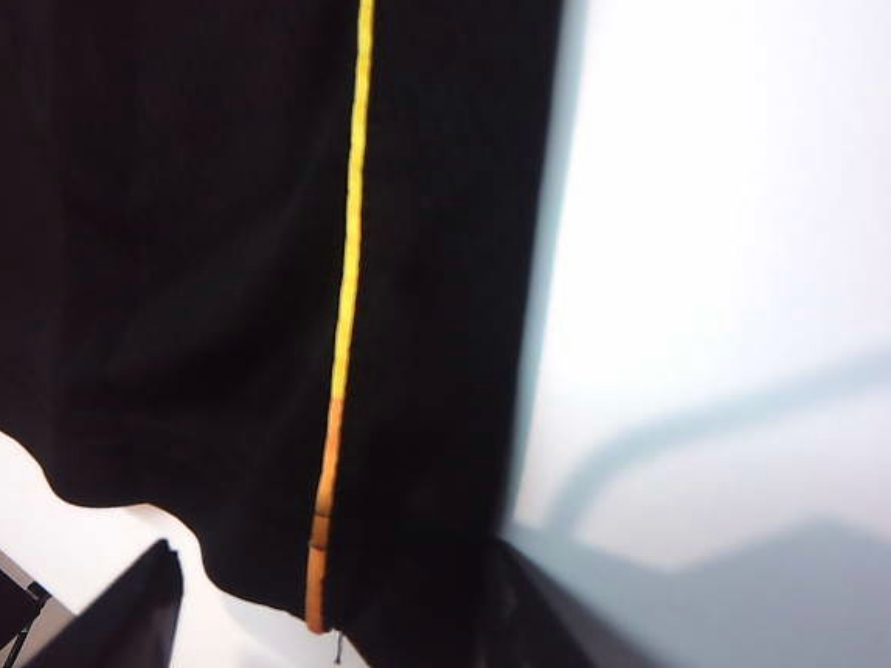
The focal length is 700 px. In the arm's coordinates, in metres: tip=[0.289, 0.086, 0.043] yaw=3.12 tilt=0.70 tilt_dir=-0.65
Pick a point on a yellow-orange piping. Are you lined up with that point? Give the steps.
Yellow-orange piping: at (350, 280)
Spot straight below the gripper: (410, 518)
Offset right in the picture: about -0.010 m
Offset up in the picture: about 0.037 m
Picture right, in the arm's axes = (cos(yaw), sin(yaw)) = (cos(3.12), sin(3.12)) = (-1.000, 0.022)
Picture up, in the arm's axes = (-sin(yaw), cos(yaw)) = (-0.022, -1.000)
Move = offset right * picture right + offset up * picture up = -0.010 * (-1.000, 0.022) + 0.037 * (-0.022, -1.000) = (0.009, -0.037) m
Goal = tip + move = (0.289, 0.086) + (0.009, -0.037) = (0.298, 0.049) m
Length of the move = sqrt(0.009^2 + (-0.037)^2) = 0.038 m
Lined up (within 0.02 m)? 0.038 >= 0.02, so no
